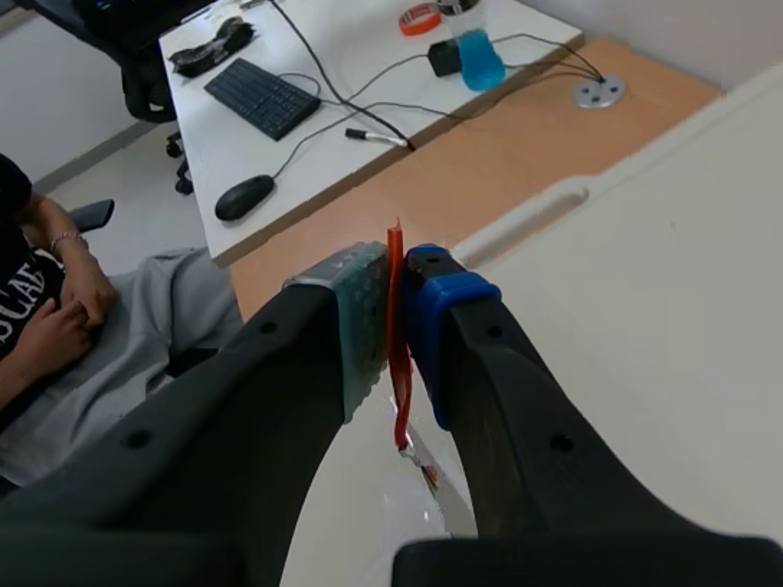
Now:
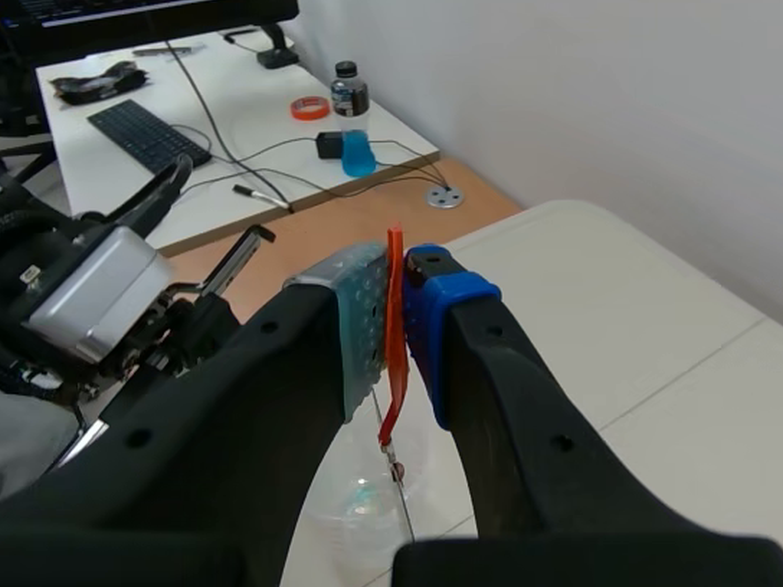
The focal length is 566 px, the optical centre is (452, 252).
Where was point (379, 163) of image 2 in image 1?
[508, 66]
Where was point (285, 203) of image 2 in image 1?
[403, 140]
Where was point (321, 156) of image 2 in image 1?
[438, 73]
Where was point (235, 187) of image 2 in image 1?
[347, 132]
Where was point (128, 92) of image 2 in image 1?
[239, 51]
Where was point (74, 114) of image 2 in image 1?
[193, 86]
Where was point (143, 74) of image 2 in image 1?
[249, 27]
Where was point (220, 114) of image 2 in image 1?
[327, 51]
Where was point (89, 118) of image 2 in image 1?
[206, 87]
